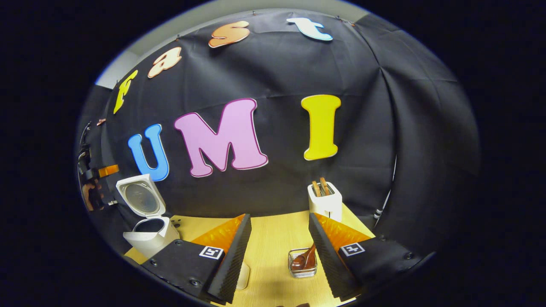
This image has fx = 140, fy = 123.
From point <320, 172> to the table near <273, 238> it is 40.4 centimeters.
The distance between the lens and the table near <273, 238> is 48.3 centimeters.
Along the camera's viewing axis, point <300, 111> is 49.4 centimeters out.
